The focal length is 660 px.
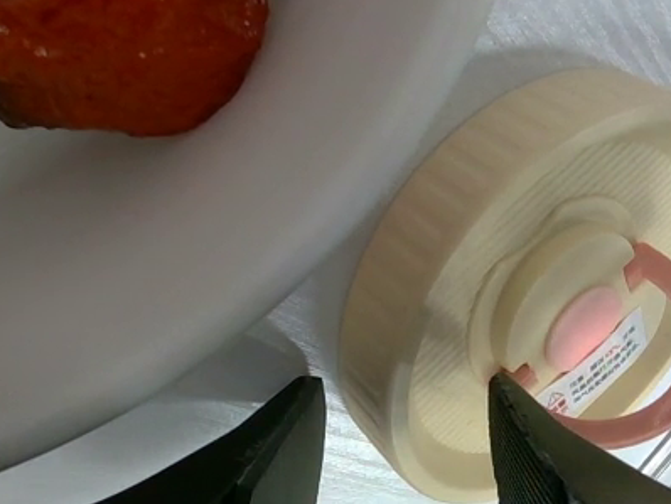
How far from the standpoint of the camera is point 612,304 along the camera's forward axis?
0.16 m

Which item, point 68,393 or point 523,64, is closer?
point 68,393

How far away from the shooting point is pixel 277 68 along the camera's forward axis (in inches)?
2.71

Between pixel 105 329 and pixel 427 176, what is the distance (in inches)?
3.08

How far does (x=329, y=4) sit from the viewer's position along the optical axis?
66 millimetres

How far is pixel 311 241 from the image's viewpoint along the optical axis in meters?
0.06

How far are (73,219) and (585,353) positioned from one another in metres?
0.13

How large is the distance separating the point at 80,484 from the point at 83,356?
7.6 centimetres

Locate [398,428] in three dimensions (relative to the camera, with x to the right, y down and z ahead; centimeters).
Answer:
(1.3, 3.8, 13.7)

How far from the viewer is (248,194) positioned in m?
0.07

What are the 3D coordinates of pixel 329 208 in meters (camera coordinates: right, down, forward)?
(0.000, -0.004, 0.064)

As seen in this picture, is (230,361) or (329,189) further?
(230,361)

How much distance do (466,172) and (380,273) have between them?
0.086ft

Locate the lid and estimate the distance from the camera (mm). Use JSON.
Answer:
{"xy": [555, 272], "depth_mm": 141}

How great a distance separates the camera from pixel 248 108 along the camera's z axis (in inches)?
2.79

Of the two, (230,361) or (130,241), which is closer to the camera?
(130,241)

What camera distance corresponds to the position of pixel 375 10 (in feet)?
0.20

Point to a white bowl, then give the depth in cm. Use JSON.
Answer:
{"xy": [100, 322], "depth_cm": 6.9}

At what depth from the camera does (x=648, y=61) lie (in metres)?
0.15
